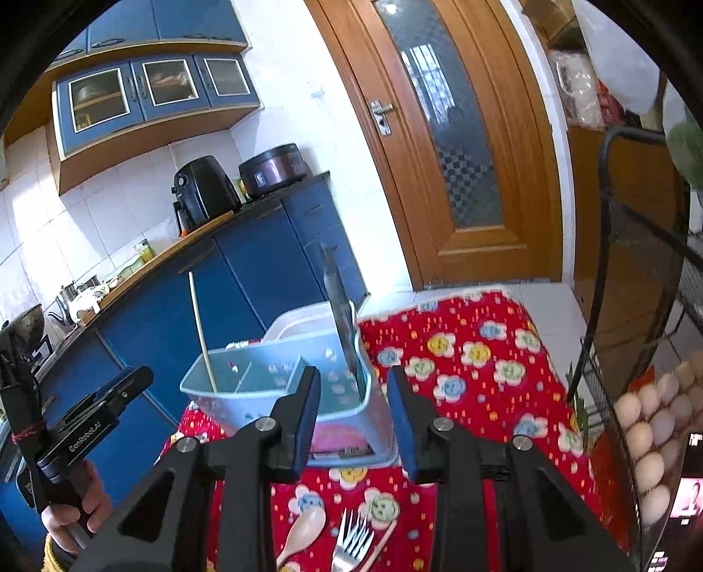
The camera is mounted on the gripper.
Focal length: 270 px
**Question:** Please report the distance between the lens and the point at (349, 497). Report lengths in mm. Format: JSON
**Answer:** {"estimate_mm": 195}

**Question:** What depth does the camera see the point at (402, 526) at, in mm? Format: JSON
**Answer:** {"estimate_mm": 157}

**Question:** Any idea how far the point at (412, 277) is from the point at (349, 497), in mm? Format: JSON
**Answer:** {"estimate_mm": 1371}

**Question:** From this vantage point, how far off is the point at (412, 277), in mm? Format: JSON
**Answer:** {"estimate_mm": 1499}

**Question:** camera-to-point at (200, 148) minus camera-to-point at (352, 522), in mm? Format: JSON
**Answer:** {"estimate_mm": 1024}

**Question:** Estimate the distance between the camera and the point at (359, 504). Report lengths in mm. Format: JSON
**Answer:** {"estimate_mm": 187}

